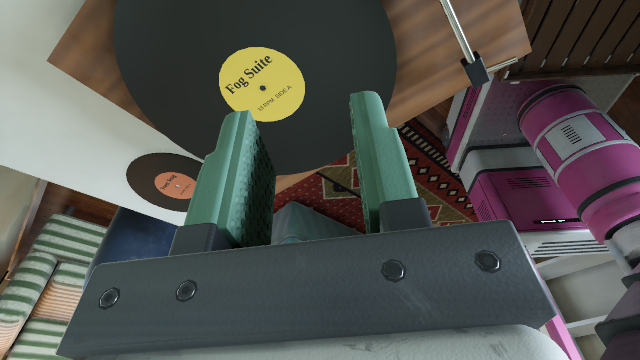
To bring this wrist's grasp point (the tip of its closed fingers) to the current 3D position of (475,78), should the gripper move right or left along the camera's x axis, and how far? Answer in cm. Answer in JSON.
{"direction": "right", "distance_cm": 16.9}

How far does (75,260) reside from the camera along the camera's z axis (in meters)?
1.840

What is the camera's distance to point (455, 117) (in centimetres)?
140.4

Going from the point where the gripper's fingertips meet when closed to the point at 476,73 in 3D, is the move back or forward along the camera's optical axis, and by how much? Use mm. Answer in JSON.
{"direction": "forward", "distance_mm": 197}

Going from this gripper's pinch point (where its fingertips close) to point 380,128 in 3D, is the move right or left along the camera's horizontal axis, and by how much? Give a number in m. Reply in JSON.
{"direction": "right", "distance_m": 0.024}

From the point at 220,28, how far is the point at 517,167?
1299 mm

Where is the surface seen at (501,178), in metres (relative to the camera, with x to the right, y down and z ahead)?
(0.705, -0.006, 1.222)

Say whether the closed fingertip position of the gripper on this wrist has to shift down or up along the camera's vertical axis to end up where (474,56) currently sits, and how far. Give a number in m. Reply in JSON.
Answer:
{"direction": "up", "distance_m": 0.107}

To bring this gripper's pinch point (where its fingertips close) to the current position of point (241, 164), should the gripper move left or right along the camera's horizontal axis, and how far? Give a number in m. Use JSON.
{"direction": "left", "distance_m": 0.021}

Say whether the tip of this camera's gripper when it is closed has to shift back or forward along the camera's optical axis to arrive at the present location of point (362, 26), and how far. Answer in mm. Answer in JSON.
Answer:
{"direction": "forward", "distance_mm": 177}

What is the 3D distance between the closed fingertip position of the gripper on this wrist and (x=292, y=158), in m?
0.314

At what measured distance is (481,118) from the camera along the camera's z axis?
1.243 meters

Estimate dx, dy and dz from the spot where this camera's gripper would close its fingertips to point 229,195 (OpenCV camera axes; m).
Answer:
(-0.022, 0.022, -0.039)

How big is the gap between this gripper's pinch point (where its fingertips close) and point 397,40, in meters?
0.261

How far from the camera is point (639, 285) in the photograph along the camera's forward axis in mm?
491

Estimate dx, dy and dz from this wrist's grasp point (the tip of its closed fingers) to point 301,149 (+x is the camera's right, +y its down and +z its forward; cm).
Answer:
(-2.1, -2.5, 30.0)

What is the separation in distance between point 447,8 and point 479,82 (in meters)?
0.095

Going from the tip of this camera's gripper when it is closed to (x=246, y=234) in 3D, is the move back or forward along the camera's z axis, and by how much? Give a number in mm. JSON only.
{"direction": "back", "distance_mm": 33}

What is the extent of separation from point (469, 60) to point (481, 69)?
19 mm

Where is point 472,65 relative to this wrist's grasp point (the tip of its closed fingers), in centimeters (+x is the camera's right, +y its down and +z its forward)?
(16.0, -10.0, 19.0)
